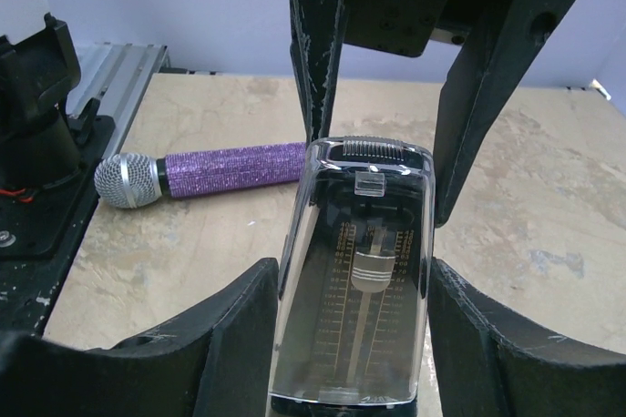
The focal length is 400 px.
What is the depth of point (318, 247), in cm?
12.4
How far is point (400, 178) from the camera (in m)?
0.114
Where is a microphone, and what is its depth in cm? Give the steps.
Location: (135, 177)
Edges: (198, 151), (201, 195)
Size in the image = √((201 − 198)² + (195 − 151)²) = 44 px
Physical size ≈ 4.1 cm
Distance from the camera = focal length × physical size / size in the image = 400 × 4.1 / 44 = 37.3 cm
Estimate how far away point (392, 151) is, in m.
0.115
